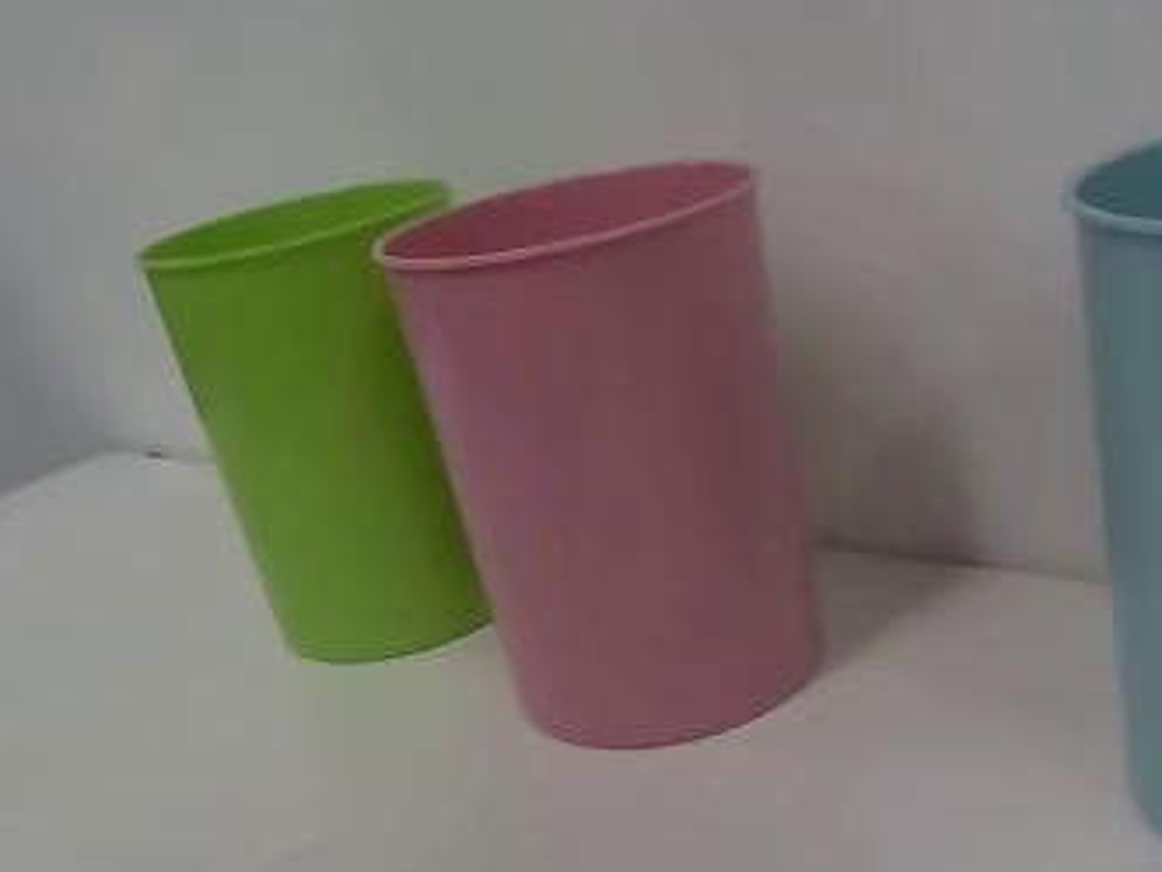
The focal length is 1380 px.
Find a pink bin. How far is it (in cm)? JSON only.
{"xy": [607, 400], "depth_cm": 53.4}
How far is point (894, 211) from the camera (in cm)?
64.2
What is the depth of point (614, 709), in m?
0.593
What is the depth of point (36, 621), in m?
0.860
